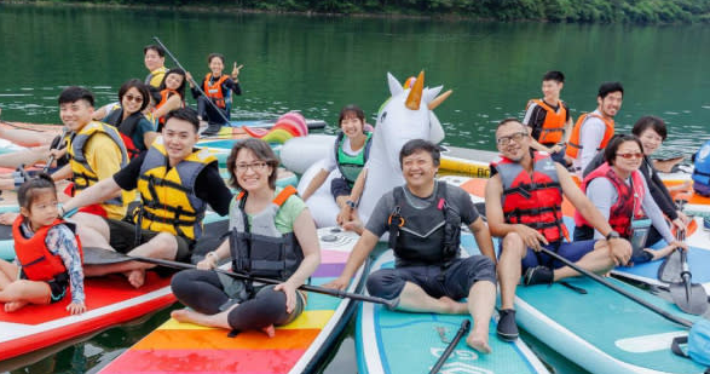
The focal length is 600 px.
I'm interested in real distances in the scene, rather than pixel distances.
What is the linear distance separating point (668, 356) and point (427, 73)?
66.6 feet

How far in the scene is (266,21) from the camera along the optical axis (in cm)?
4296

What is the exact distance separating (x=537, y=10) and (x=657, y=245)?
201ft

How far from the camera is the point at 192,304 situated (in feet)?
13.7

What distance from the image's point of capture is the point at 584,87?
22.1m

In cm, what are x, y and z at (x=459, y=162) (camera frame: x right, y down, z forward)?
(178, -42, 1028)

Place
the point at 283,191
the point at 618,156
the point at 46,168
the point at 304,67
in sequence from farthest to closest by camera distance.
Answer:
1. the point at 304,67
2. the point at 46,168
3. the point at 618,156
4. the point at 283,191

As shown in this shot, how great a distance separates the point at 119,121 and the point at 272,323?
139 inches

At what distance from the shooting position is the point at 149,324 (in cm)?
493

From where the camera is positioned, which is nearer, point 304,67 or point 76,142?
point 76,142

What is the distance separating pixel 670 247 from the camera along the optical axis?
5524 mm

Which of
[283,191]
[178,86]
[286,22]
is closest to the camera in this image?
[283,191]

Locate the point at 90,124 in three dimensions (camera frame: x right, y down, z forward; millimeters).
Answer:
(-2432, -578, 5397)

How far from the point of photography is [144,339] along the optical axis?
12.9 feet

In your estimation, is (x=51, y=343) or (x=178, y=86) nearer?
(x=51, y=343)

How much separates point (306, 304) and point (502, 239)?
5.44 feet

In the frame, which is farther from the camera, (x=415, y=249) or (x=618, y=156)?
(x=618, y=156)

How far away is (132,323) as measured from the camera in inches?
191

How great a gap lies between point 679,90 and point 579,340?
21200mm

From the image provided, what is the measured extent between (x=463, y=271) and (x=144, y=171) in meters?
2.68

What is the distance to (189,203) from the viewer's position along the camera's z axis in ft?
16.0

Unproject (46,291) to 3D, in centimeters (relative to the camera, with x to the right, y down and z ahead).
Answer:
(-228, 77, 435)

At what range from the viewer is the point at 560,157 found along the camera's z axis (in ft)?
27.5
